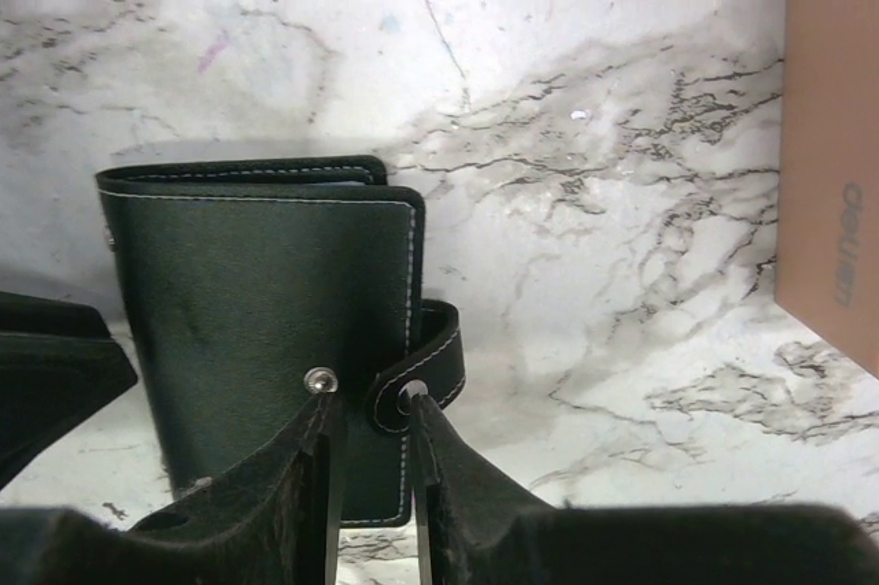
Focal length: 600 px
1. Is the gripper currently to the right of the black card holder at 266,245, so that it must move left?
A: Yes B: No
A
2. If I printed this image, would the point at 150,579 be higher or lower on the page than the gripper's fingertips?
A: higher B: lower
B
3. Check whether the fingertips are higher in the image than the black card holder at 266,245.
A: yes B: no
B
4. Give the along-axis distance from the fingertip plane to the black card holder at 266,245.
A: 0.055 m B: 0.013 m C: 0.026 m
C
